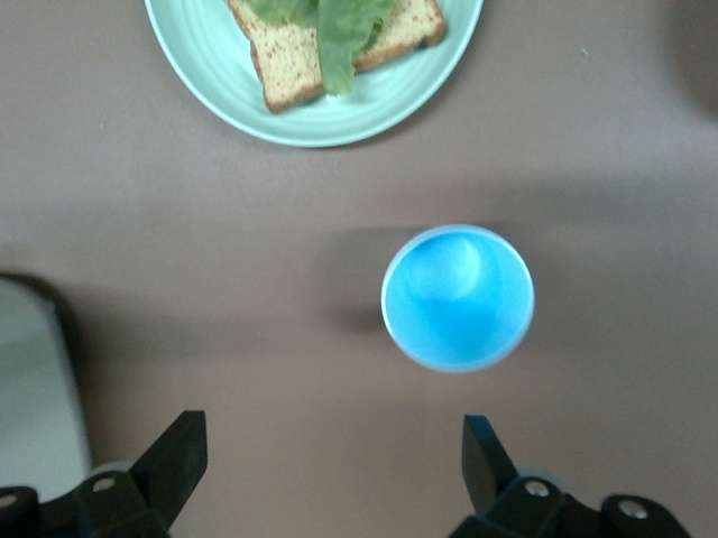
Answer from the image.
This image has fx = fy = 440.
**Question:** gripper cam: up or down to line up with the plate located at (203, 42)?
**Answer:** up

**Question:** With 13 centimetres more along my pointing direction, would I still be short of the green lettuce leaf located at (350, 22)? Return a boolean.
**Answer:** false

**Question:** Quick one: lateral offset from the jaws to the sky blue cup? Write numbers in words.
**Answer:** eight centimetres to the right

